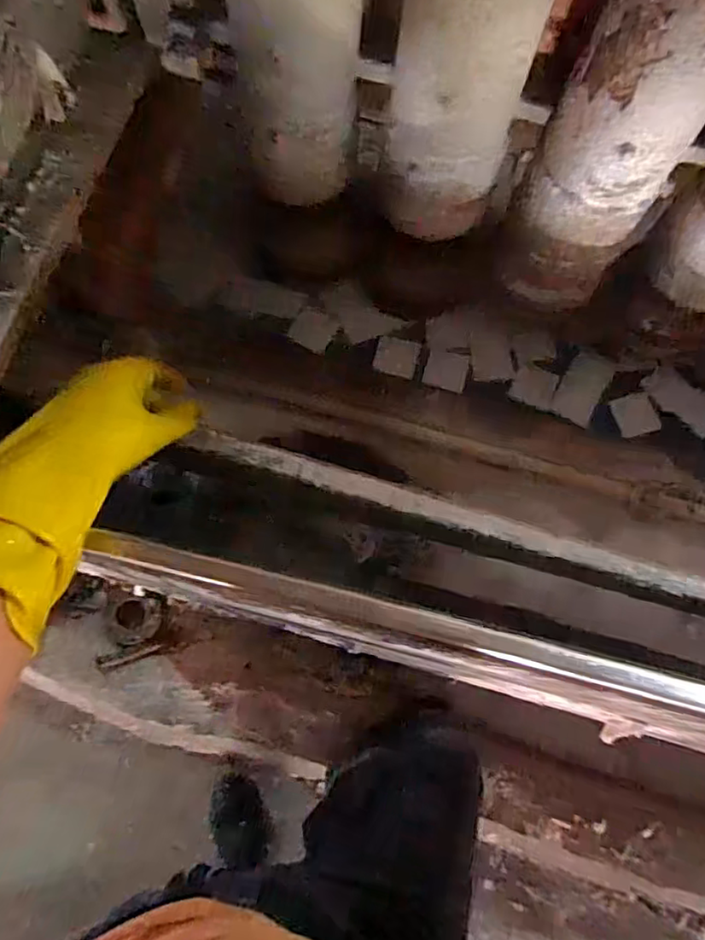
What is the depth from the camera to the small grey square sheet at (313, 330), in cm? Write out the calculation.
Edge pixels: (294, 318), (332, 340)
Real span across the view ≈ 5.0 cm
Apparent span = sqrt((332 - 294)^2 + (340 - 318)^2) = 44 px
Focal length ≈ 600 px
Distance = focal length * real span / apparent span = 600 * 5.0 / 44 = 68.2 cm
